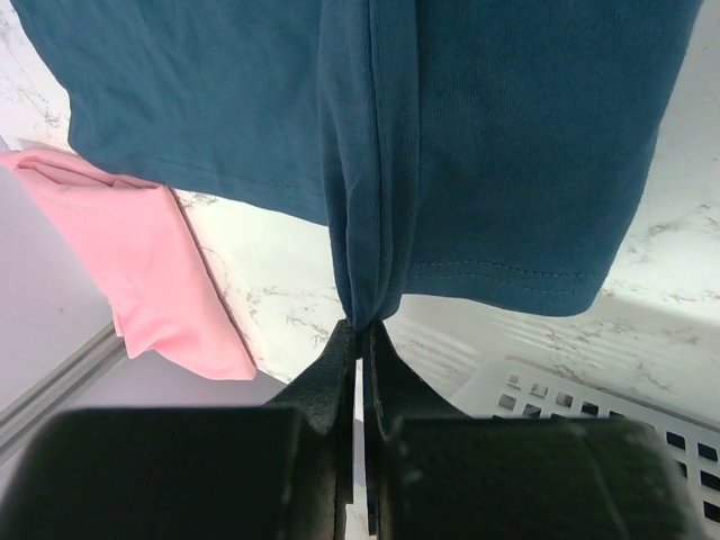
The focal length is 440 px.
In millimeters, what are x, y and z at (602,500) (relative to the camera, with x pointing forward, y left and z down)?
(30, -16, 16)

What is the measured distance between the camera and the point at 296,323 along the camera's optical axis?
1.068ft

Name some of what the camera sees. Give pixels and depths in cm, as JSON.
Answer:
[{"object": "pink shirt", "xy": [146, 270], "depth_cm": 34.5}, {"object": "teal cloth", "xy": [371, 225], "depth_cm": 14.8}]

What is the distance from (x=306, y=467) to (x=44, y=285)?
1.754 ft

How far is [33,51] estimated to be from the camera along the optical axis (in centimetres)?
27.4

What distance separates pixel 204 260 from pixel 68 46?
0.511 ft

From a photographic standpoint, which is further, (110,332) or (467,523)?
(110,332)

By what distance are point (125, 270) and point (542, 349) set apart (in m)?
0.326

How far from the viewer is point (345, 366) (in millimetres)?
100

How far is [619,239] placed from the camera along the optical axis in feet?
0.483

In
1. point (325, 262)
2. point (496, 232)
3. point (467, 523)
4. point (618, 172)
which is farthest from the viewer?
point (325, 262)

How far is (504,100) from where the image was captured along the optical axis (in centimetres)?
13.6

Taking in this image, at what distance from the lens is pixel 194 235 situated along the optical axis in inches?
12.58

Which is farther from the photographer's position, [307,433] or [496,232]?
[496,232]

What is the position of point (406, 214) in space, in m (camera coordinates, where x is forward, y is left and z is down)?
(0.155, -0.014, -0.020)

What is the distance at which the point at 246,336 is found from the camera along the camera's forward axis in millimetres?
393

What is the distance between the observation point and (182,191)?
0.948 feet

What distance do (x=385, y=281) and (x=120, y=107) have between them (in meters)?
0.208
